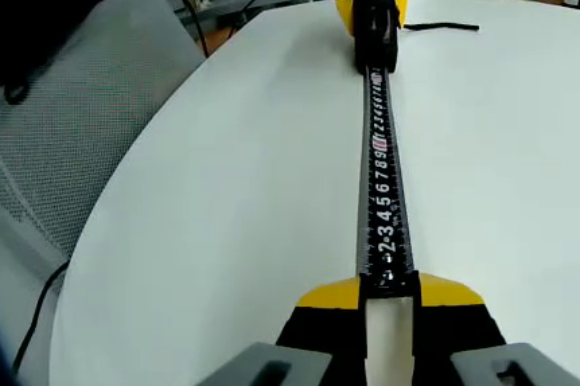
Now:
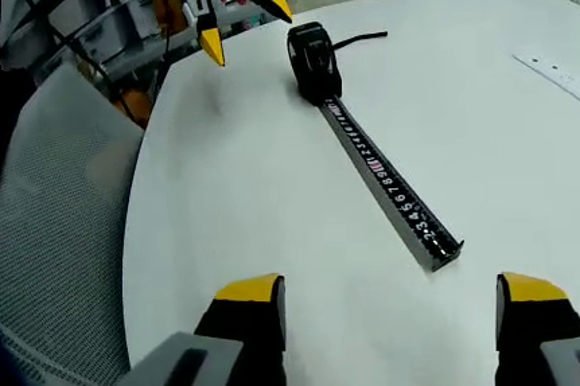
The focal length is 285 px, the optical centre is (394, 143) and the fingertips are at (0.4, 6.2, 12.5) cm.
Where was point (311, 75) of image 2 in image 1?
[364, 40]
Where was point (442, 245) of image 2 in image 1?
[393, 266]
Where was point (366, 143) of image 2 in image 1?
[386, 119]
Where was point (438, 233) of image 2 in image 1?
[398, 249]
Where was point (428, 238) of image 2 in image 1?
[382, 250]
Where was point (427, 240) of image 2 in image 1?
[379, 251]
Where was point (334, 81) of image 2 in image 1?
[388, 52]
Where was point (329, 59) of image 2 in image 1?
[386, 27]
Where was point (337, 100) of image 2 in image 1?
[385, 72]
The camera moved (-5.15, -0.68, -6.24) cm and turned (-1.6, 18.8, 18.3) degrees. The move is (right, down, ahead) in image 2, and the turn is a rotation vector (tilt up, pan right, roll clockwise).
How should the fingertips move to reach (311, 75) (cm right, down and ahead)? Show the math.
Same point in image 1: (364, 40)
Lens distortion: small
Corrected for the turn = (364, 40) rotated by (1.6, -18.8, -18.3) degrees = (225, 51)
Disparity in x = 225 - 311 = -86 px
Pixels from centre = 225 - 394 = -169 px
Depth = (focal length × move right - pixels from centre × move ahead) / disparity = (285 × (-5.15) - (-169) × (-6.24)) / (-86) = (-1467.75 - 1054.56) / (-86) = -2522.31 / (-86) = 29.3 cm
Right of the camera ≈ -8.9 cm
Down from the camera ≈ -7.3 cm
Offset = (right, down, depth) - fingertips = (-8.9, -7.3, 29.3) - (0.4, 6.2, 12.5) = (-9.3, -13.5, 16.8) cm
Between the fingers? no
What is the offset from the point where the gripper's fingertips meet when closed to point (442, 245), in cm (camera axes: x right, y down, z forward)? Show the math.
Same point in image 1: (393, 266)
Lens distortion: small
Corrected for the turn = (393, 266) rotated by (1.6, -18.8, -18.3) degrees = (338, 270)
Disparity in x = 338 - 442 = -104 px
Pixels from centre = 338 - 394 = -56 px
Depth = (focal length × move right - pixels from centre × move ahead) / disparity = (285 × (-5.15) - (-56) × (-6.24)) / (-104) = (-1467.75 - 349.44) / (-104) = -1817.19 / (-104) = 17.5 cm
Right of the camera ≈ 3.1 cm
Down from the camera ≈ 6.6 cm
Offset = (right, down, depth) - fingertips = (3.1, 6.6, 17.5) - (0.4, 6.2, 12.5) = (2.7, 0.4, 5.0) cm
Between the fingers? no
